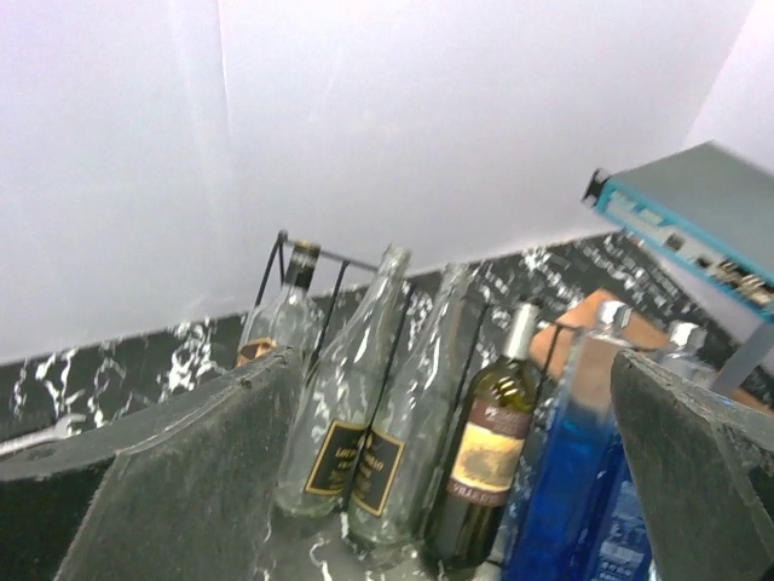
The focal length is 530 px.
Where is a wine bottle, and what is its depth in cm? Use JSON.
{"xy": [345, 384], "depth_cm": 54.3}
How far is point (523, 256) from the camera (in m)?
0.983
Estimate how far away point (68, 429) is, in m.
0.609
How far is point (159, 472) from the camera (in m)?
0.080
